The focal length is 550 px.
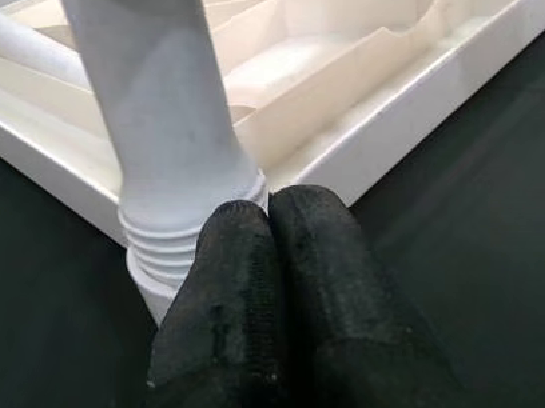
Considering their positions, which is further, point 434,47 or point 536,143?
point 434,47

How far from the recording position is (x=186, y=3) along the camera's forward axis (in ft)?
0.359

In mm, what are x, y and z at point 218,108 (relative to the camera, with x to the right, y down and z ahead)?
(-14, -24, 132)

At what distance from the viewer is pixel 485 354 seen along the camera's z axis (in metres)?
0.172

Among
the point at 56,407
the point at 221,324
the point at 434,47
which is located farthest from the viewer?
the point at 434,47

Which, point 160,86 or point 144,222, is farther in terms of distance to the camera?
point 144,222

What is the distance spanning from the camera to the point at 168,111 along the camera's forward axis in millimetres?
124

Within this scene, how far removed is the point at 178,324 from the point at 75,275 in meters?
0.177

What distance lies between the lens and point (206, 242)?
3.19 inches

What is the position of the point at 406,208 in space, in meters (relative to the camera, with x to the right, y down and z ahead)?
(0.054, 0.002, 0.225)

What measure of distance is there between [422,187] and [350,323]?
0.592 ft

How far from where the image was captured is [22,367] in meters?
0.197

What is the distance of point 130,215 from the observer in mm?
147

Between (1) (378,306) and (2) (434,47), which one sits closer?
(1) (378,306)

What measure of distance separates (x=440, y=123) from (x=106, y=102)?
187 millimetres

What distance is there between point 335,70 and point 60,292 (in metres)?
0.160

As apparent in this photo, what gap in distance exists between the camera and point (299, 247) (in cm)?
7.7

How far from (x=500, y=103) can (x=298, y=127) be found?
10.3 cm

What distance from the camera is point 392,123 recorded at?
22.8cm

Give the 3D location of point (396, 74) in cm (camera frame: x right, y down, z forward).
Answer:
(6.7, -7.2, 29.5)

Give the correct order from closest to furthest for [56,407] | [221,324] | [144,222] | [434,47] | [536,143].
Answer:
[221,324]
[144,222]
[56,407]
[536,143]
[434,47]

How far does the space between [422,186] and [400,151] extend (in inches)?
0.71

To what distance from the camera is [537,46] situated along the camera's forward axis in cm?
30.9
